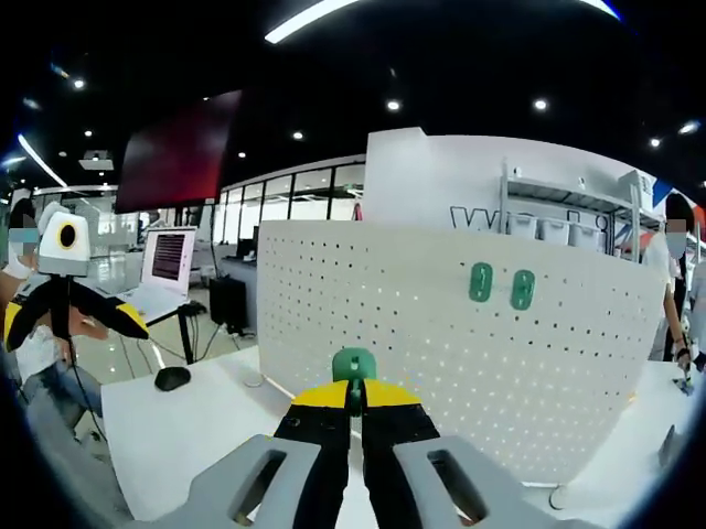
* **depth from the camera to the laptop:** 24 in.
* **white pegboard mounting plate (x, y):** <464, 353>
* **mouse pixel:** <171, 379>
